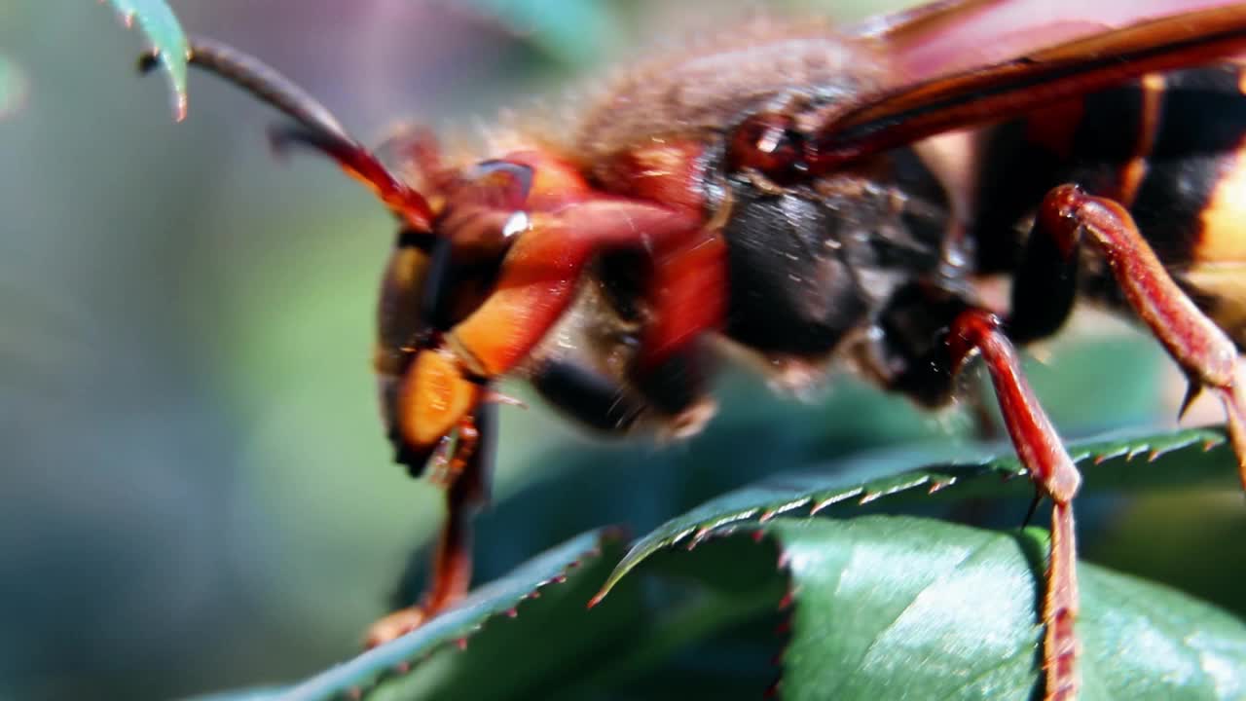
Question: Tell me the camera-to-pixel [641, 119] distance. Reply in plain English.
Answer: The distance from the camera to pixel [641, 119] is 0.040 m.

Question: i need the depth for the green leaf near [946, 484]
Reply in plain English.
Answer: The camera sees the green leaf near [946, 484] at a depth of 0.036 m.

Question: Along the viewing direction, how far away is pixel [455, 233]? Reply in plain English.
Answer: Measured from the camera, pixel [455, 233] is 0.037 m away.

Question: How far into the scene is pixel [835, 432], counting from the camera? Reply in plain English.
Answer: The z-distance from the camera to pixel [835, 432] is 0.052 m.

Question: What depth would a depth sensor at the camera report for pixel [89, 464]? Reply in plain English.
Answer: The camera is separated from pixel [89, 464] by 0.049 m.

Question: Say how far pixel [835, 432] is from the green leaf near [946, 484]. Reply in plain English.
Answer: The estimated distance from the green leaf near [946, 484] to pixel [835, 432] is 0.016 m.

